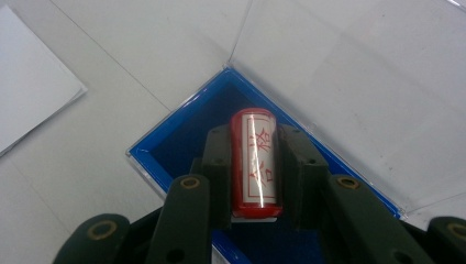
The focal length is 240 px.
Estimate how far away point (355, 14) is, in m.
0.195
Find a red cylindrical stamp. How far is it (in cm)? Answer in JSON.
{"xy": [253, 123], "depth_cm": 9.9}
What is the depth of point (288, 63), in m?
0.178
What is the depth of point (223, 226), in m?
0.079
